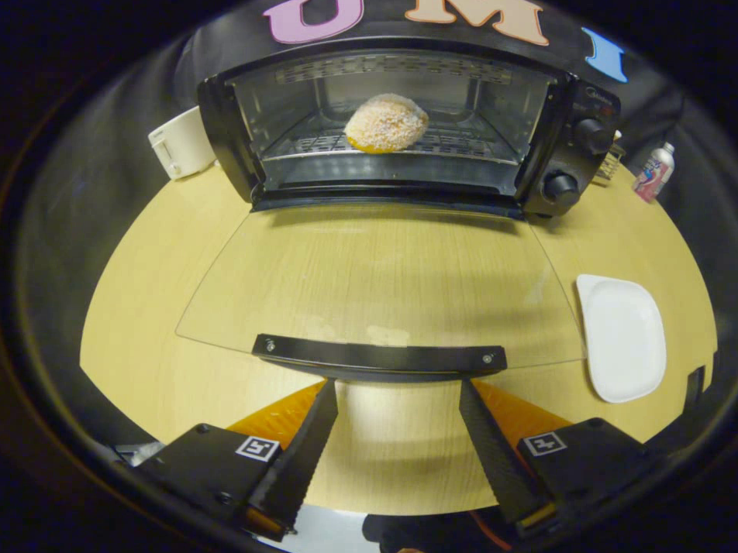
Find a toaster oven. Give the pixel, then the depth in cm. <402, 125>, 15.3 cm
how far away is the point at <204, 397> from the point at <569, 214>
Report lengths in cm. about 45.1 cm
